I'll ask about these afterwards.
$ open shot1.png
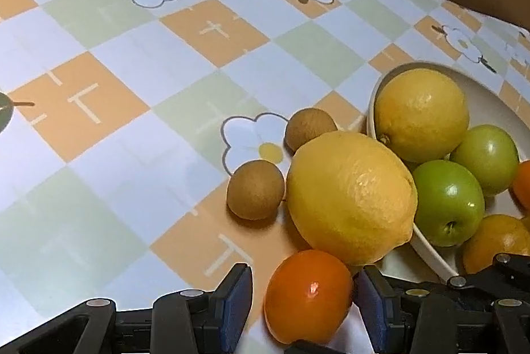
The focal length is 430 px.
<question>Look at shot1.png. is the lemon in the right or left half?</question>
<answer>right</answer>
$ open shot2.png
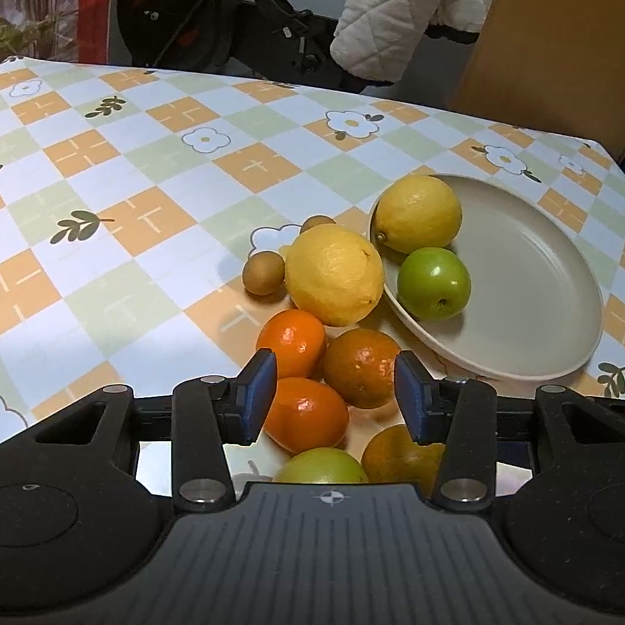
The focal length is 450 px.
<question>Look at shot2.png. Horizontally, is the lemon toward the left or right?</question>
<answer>right</answer>
